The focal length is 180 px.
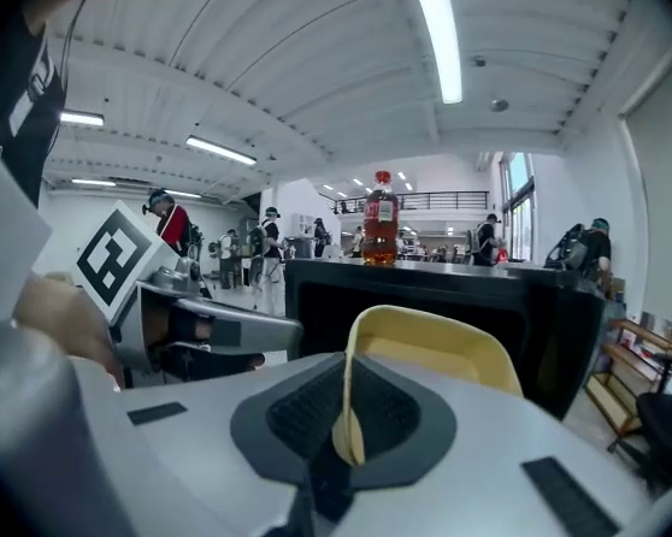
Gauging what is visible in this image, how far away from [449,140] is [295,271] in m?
2.935

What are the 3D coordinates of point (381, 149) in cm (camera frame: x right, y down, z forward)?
(70.4, -190.8, 254.0)

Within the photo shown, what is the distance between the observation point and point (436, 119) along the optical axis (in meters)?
1.731

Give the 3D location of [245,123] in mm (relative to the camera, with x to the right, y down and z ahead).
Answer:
(-1318, -2030, 2019)

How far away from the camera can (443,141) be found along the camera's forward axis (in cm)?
199.0

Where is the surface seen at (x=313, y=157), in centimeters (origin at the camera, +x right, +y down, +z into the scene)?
(-41.2, -195.1, 288.1)

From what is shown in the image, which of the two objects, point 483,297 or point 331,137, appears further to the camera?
point 331,137

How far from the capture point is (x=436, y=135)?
1.835 meters

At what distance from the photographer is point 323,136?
8.025 ft

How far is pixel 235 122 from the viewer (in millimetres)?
1964

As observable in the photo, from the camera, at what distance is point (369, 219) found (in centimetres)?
28.9

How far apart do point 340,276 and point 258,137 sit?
3.239m

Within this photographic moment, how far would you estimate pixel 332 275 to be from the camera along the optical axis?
0.275 m

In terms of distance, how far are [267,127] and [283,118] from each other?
317mm

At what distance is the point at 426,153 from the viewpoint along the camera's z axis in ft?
7.198

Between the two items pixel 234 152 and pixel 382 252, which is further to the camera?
pixel 234 152

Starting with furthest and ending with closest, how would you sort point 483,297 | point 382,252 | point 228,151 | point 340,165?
1. point 340,165
2. point 228,151
3. point 382,252
4. point 483,297

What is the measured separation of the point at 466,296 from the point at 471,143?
9.546 feet

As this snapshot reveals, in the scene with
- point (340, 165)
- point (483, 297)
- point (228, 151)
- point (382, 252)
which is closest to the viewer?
point (483, 297)

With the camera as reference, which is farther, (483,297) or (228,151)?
(228,151)

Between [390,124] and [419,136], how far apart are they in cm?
50.4

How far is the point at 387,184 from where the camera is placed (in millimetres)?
291

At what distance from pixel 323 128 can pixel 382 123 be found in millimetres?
839
